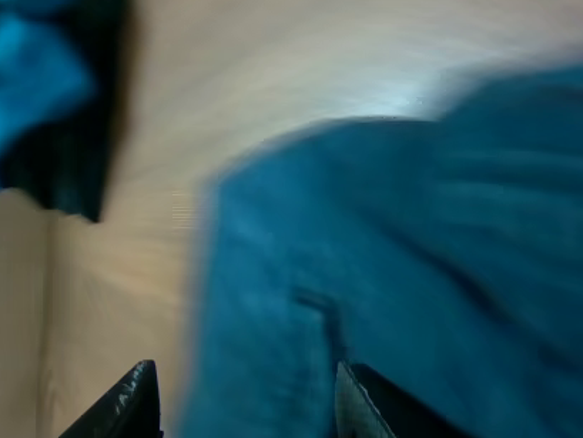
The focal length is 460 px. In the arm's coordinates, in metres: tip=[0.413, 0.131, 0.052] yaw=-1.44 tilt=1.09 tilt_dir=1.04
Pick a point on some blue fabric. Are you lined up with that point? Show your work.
Blue fabric: at (496, 234)
Where the gripper would land if it went straight down: (448, 358)
Error right in the image ~ 0.017 m
Error up in the image ~ 0.034 m
Image right, in the arm's axes = (cos(yaw), sin(yaw)) = (cos(-1.44), sin(-1.44)) = (0.130, -0.991)
Image up, in the arm's axes = (-sin(yaw), cos(yaw)) = (0.991, 0.130)
Move = error right * image right + error up * image up = 0.017 * (0.130, -0.991) + 0.034 * (0.991, 0.130) = (0.036, -0.012) m
Target = tip + move = (0.413, 0.131) + (0.036, -0.012) = (0.449, 0.119) m
Length of the move = sqrt(0.036**2 + (-0.012)**2) = 0.038 m
Lined up (within 0.02 m)? 0.038 >= 0.02, so no
